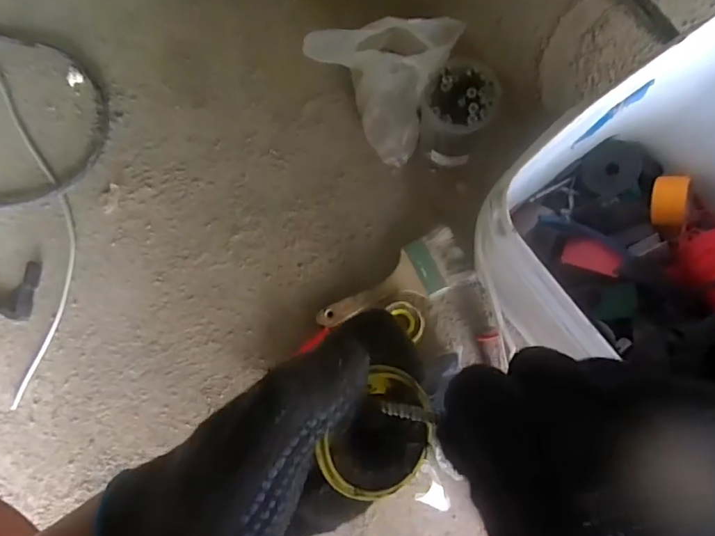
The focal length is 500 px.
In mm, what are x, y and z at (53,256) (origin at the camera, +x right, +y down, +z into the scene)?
(-410, -15, 663)

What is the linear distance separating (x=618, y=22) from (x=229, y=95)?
50.1cm

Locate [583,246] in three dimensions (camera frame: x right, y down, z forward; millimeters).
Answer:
(243, -23, 552)

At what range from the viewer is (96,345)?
0.65 metres

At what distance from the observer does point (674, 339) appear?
0.47 m

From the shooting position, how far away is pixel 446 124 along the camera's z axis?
554mm

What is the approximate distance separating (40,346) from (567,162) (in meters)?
0.70

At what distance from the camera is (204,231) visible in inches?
25.99

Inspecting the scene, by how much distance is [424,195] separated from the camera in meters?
0.66

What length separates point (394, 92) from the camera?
1.786 feet

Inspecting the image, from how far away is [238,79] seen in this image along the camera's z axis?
0.67 metres

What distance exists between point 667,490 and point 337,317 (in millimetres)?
500

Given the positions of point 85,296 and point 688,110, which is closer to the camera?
point 688,110

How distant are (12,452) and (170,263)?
325 millimetres

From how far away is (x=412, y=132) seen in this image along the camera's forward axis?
2.043ft

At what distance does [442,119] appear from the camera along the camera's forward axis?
1.798 ft

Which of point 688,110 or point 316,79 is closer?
point 688,110

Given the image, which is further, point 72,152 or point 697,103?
point 72,152

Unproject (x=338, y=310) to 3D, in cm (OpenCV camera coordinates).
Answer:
(-2.4, 5.4, 63.1)

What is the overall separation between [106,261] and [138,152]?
0.508ft

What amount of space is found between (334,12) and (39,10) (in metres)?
0.43
